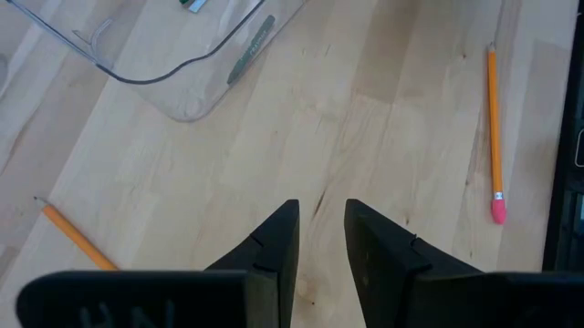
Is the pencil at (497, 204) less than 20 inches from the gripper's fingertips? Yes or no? yes
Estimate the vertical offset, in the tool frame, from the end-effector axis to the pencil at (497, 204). down: 3.1 inches
